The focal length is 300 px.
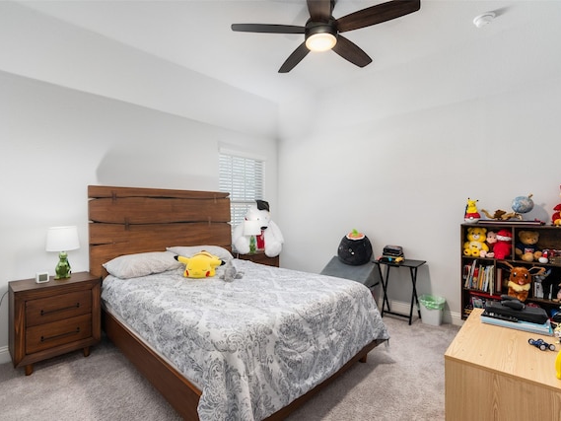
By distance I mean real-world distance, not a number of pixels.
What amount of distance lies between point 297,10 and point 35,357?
331 cm

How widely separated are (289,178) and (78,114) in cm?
292

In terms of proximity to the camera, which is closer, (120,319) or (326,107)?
(120,319)

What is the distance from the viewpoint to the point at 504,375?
1216 millimetres

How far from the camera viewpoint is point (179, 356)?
167cm

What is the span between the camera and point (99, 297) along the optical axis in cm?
259

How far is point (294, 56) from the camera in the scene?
2.43 metres

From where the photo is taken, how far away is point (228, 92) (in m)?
3.65

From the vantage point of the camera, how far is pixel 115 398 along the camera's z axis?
78.6 inches

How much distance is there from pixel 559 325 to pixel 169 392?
2.07 meters

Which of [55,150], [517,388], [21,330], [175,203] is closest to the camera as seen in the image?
[517,388]

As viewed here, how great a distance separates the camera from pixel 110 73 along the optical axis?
2.82m

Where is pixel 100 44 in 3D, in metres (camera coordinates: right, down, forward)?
(-1.55, -1.42, 2.58)

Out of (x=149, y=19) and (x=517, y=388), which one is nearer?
(x=517, y=388)

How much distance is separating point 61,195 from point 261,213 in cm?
236

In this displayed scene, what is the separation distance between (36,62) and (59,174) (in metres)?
0.92

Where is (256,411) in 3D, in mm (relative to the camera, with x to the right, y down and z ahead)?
(-119, 999, 1506)

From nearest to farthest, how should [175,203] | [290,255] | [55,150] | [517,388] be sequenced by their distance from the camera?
[517,388] < [55,150] < [175,203] < [290,255]

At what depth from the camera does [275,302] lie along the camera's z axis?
78.6 inches

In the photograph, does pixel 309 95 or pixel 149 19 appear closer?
pixel 149 19

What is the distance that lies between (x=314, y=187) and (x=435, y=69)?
2.10m

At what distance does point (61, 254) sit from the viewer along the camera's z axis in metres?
2.57

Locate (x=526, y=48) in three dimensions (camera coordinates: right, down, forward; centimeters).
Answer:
(211, -138, 266)
